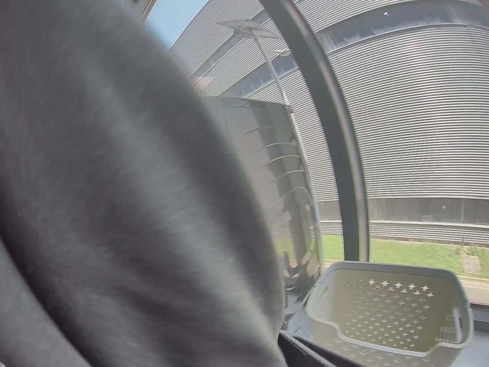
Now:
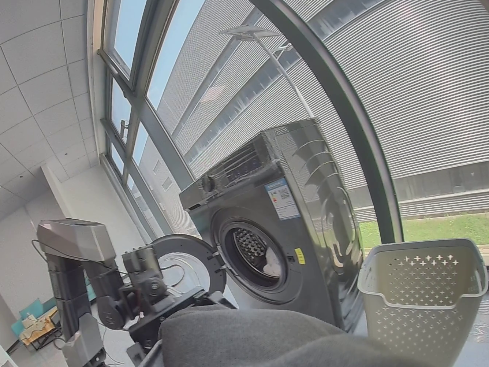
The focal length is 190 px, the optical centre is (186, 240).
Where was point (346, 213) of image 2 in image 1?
[307, 220]
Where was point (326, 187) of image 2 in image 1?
[287, 183]
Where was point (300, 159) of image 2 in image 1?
[259, 140]
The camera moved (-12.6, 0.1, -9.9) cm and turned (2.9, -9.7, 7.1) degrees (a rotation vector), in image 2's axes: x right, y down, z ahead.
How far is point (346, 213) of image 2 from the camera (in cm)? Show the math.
In image 1: (307, 220)
Lens distortion: too large to triangulate
Depth ≈ 56.6 cm
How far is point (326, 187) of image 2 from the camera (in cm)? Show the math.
In image 1: (287, 183)
Lens distortion: too large to triangulate
Depth ≈ 51.4 cm
